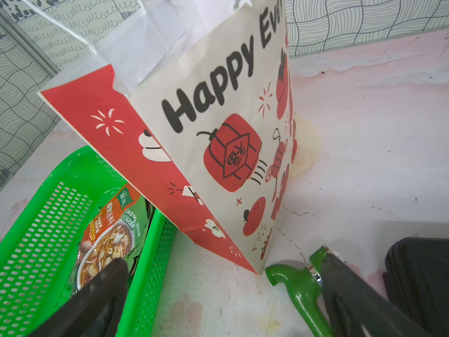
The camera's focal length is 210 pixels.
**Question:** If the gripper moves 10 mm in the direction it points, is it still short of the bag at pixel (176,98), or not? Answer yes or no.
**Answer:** yes

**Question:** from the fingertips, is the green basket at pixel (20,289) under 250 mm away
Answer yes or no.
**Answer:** no

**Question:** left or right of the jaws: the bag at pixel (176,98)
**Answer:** left

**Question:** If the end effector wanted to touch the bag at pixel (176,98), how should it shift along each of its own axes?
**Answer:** 22 mm left / 64 mm up / 35 mm forward

